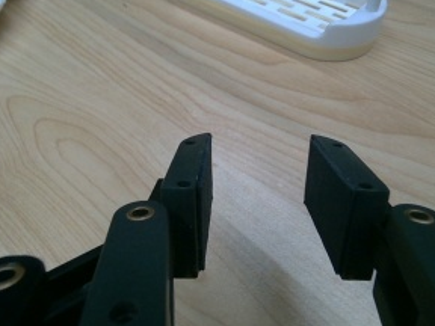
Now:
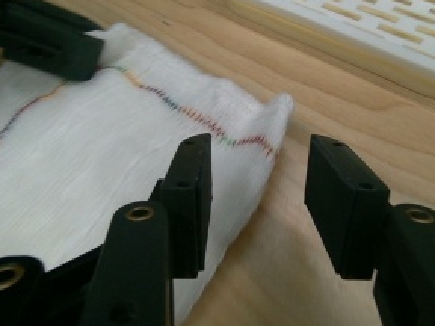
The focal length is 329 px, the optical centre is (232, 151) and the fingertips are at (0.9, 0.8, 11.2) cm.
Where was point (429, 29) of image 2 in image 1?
[314, 13]
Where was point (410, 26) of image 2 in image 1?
[301, 10]
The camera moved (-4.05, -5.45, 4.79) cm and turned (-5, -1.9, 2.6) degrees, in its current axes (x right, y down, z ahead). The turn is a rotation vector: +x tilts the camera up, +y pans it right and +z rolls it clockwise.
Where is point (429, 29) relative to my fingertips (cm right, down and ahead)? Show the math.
Same point in image 1: (314, 13)
Lens distortion: small
Corrected for the turn = (314, 13) rotated by (5, 1.9, -2.6) degrees = (322, -28)
Disparity in x = 322 - 429 = -107 px
Pixels from centre = 322 - 232 = 90 px
Depth = (focal length × move right - pixels from centre × move ahead) / disparity = (329 × (-4.05) - 90 × 4.79) / (-107) = (-1332.45 - 431.1) / (-107) = -1763.55 / (-107) = 16.5 cm
Right of the camera = (x - centre x) × depth / focal length = (429 - 232) × 16.5 / 329 = 9.9 cm
Down from the camera = (y - centre y) × depth / focal length = (29 - 151) × 16.5 / 329 = -6.1 cm
From the fingertips = (right, down, depth) - fingertips = (9.9, -6.1, 16.5) - (0.9, 0.8, 11.2) = (9.0, -6.9, 5.3) cm
Is that point where the fingertips would close? no
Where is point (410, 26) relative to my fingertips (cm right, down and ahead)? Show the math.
Same point in image 1: (301, 10)
Lens distortion: small
Corrected for the turn = (301, 10) rotated by (5, 1.9, -2.6) degrees = (308, -30)
Disparity in x = 308 - 410 = -102 px
Pixels from centre = 308 - 232 = 76 px
Depth = (focal length × move right - pixels from centre × move ahead) / disparity = (329 × (-4.05) - 76 × 4.79) / (-102) = (-1332.45 - 364.04) / (-102) = -1696.49 / (-102) = 16.6 cm
Right of the camera = (x - centre x) × depth / focal length = (410 - 232) × 16.6 / 329 = 9.0 cm
Down from the camera = (y - centre y) × depth / focal length = (26 - 151) × 16.6 / 329 = -6.3 cm
From the fingertips = (right, down, depth) - fingertips = (9.0, -6.3, 16.6) - (0.9, 0.8, 11.2) = (8.1, -7.1, 5.4) cm
Is that point where the fingertips would close? no
